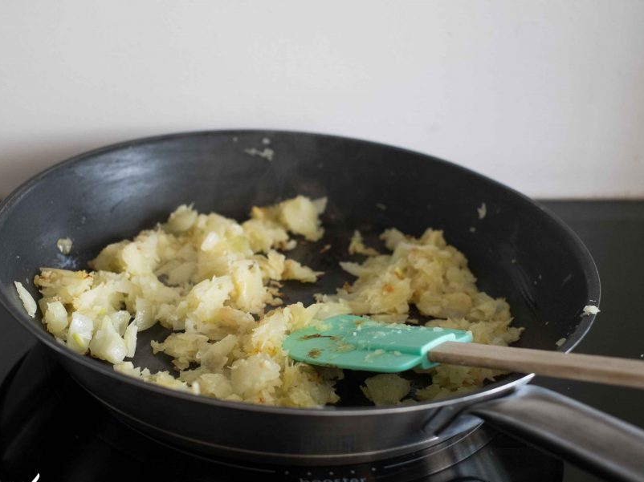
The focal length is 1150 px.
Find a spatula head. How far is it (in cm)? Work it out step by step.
Pixel: (369, 343)
Opposite edges: (282, 345), (471, 340)
Size in the image = sqrt((471 - 282)**2 + (345 - 340)**2) = 189 px
Physical size ~ 8.6 cm
Depth = focal length * physical size / size in the image = 1150 * 8.6 / 189 = 52.3 cm
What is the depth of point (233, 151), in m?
0.653
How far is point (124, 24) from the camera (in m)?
0.623
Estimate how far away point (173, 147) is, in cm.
64.1
